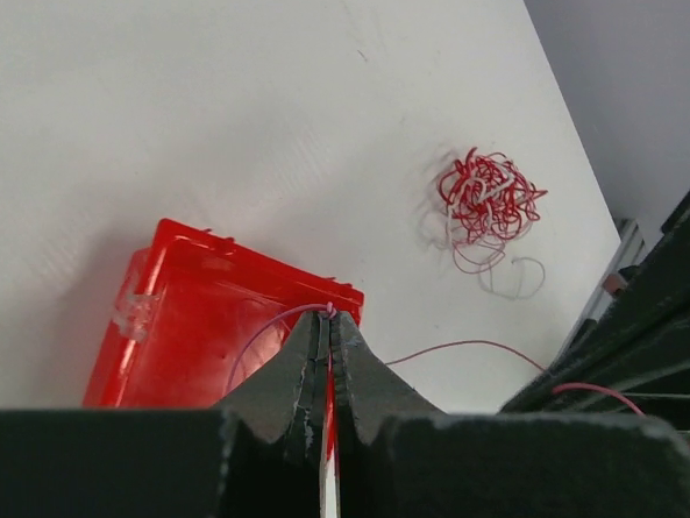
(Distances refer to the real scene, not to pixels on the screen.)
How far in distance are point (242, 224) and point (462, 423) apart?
1.164ft

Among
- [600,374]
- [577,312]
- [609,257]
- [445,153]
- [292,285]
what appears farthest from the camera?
[609,257]

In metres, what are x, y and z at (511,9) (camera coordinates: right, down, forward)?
(0.204, -0.305, 0.620)

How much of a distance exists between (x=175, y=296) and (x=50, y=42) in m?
0.175

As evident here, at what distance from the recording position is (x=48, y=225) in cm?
29.7

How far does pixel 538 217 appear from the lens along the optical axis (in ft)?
1.832

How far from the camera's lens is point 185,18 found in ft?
1.181

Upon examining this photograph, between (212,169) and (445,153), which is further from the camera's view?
(445,153)

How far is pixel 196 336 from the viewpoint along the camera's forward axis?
1.121 ft

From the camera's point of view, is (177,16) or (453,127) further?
(453,127)

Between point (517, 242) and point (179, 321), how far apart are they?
0.403m

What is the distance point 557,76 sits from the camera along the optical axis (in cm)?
71.6

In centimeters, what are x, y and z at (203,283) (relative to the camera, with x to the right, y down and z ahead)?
(-9.7, 1.7, 34.0)

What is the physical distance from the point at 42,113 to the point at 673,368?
13.48 inches

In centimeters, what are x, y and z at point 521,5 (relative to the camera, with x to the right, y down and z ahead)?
(22.2, -31.9, 63.6)

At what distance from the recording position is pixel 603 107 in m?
0.706

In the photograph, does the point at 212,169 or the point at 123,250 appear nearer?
the point at 123,250

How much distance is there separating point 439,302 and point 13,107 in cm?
37.9

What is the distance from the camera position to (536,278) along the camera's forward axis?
605 millimetres

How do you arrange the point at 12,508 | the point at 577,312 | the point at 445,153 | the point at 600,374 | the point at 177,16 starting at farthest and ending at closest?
the point at 577,312 > the point at 445,153 > the point at 177,16 > the point at 600,374 > the point at 12,508

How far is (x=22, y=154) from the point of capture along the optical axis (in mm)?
291

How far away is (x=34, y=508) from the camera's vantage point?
0.029 m

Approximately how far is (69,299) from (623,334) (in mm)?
292
